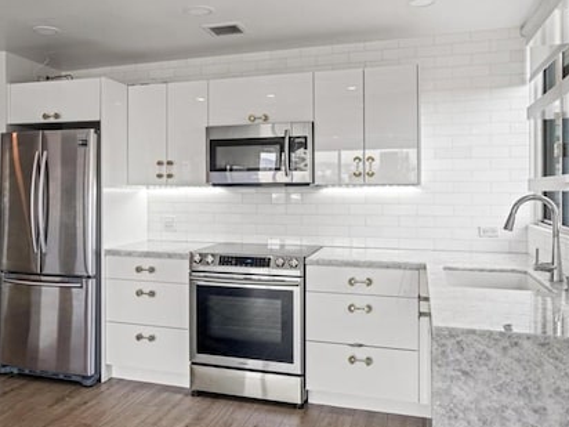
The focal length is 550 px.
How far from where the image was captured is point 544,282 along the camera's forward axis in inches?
105

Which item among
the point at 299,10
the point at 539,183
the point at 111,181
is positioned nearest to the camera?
the point at 539,183

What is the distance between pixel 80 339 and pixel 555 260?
2933mm

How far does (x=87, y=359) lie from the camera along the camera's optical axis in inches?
147

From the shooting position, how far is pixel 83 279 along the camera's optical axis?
3.76 metres

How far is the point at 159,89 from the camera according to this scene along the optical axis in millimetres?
4037

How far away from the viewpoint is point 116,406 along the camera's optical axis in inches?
135

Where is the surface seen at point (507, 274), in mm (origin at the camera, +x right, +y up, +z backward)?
(1215, -331, -3175)

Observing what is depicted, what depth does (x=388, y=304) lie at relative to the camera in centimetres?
338

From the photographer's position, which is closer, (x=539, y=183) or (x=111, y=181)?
(x=539, y=183)

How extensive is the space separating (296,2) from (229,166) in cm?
122

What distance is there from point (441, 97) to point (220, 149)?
1567mm

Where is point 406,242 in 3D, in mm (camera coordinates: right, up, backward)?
(850, -201, -3990)

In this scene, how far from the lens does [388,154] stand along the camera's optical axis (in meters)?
3.69

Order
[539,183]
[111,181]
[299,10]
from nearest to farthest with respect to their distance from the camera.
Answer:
[539,183] → [299,10] → [111,181]

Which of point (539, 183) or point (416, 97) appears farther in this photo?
point (416, 97)

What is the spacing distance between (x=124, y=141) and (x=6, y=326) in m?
1.61

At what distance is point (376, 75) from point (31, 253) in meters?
2.68

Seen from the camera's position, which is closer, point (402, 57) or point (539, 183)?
point (539, 183)

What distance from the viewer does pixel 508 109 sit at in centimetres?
380

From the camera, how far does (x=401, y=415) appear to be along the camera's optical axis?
3.46 m

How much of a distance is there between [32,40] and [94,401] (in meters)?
2.52

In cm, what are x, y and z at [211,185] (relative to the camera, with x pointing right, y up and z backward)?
(-53, 20, -395)
